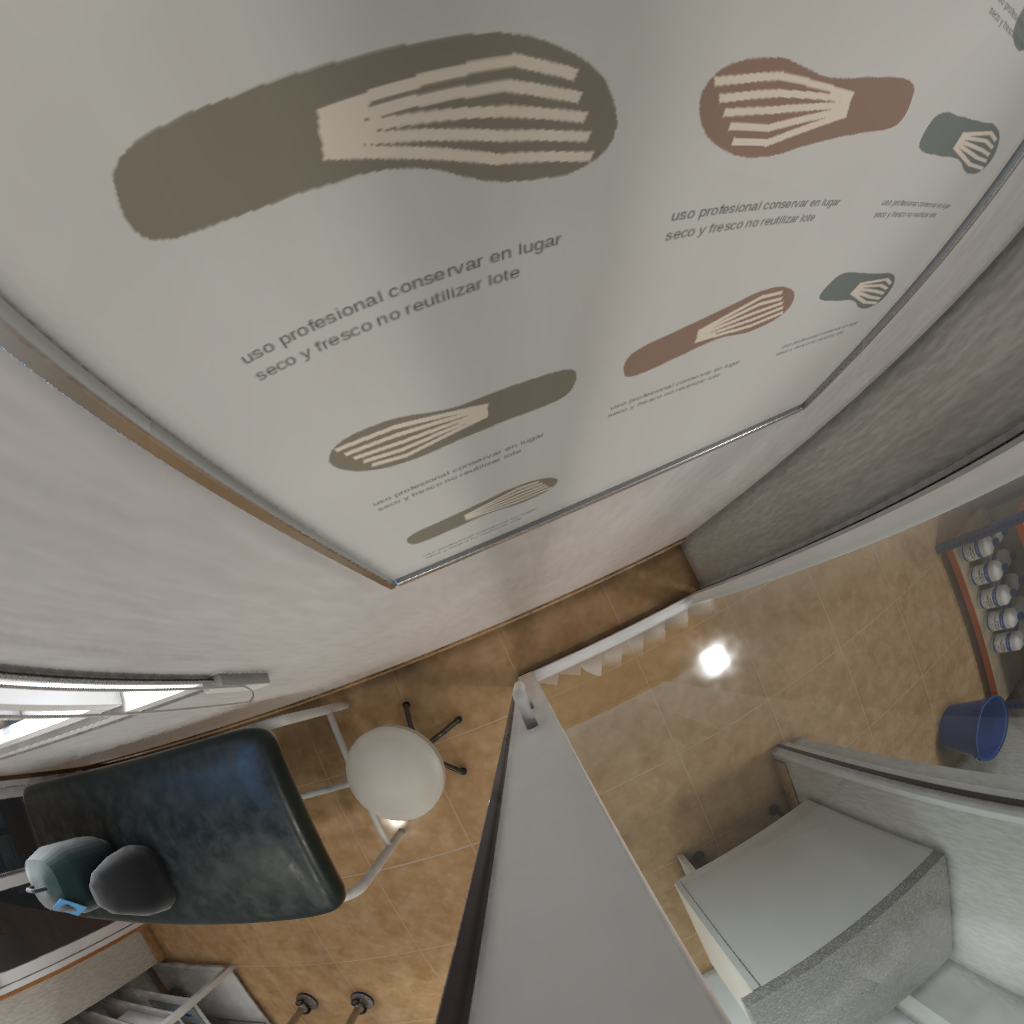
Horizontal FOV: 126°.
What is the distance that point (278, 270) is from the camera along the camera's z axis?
0.090 meters

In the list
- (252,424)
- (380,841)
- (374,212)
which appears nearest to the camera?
(374,212)

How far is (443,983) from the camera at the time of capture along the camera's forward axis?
1065mm

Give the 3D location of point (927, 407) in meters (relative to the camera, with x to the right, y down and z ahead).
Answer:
(0.590, -0.148, 0.463)

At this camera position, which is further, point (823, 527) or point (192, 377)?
point (823, 527)

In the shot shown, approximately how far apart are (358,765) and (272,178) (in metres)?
1.199

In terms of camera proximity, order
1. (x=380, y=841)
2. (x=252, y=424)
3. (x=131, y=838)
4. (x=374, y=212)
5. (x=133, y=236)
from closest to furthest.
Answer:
(x=133, y=236), (x=374, y=212), (x=252, y=424), (x=131, y=838), (x=380, y=841)

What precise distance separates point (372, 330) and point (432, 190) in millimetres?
47

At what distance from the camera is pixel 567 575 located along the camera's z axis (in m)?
0.976

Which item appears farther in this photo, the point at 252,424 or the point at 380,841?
the point at 380,841

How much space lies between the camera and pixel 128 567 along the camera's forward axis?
184 mm

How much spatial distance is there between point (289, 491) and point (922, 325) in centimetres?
67.4

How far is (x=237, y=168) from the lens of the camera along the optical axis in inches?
2.44

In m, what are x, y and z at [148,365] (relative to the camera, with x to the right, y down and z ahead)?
(-0.095, -0.038, 0.092)

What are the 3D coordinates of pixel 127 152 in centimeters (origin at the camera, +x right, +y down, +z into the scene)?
(-7.0, -6.5, 4.5)

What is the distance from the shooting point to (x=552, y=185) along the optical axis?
0.326 ft

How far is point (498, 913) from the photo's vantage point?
4.03 inches

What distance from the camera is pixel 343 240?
0.092m

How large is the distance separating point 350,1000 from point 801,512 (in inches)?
89.26

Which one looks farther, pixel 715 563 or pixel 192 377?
pixel 715 563

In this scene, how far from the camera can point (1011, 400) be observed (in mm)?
319

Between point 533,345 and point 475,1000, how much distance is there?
200 millimetres

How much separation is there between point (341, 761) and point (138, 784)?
700 millimetres
